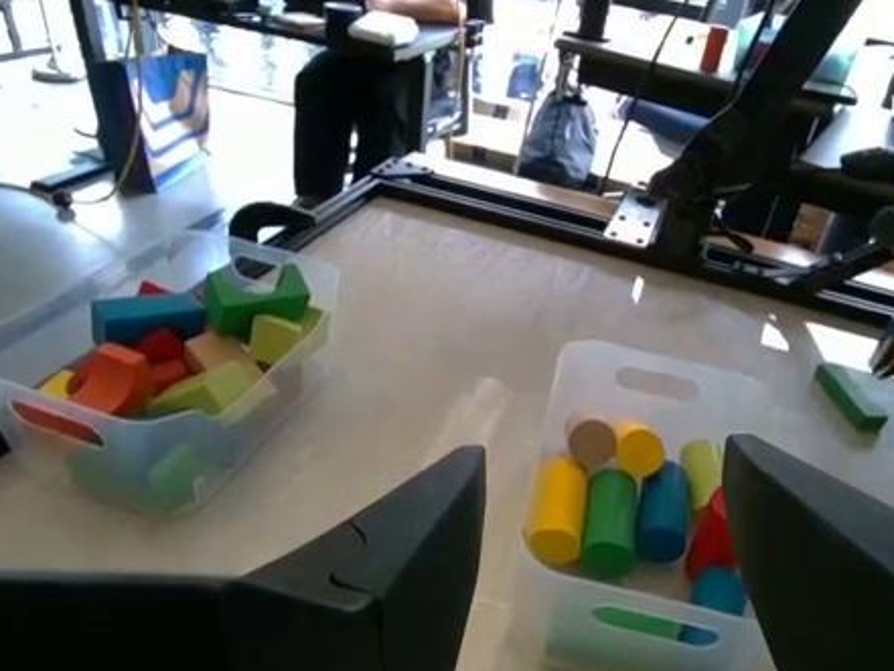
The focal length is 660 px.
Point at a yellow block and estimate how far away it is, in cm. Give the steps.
Position in the image: (552, 532)
Edge pixels: (532, 507), (585, 514)
Size in pixels = √((585 - 532)² + (514 - 507)²) = 53 px
Actual size ≈ 3.0 cm
Distance from the camera = focal length · actual size / size in pixels = 660 · 3.0 / 53 = 37.4 cm
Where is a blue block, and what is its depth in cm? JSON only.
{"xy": [124, 319], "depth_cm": 40.2}
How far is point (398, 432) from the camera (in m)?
0.461
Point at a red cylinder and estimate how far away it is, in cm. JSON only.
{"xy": [710, 552], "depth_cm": 36.3}
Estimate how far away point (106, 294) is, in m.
0.433
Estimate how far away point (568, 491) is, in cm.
39.0
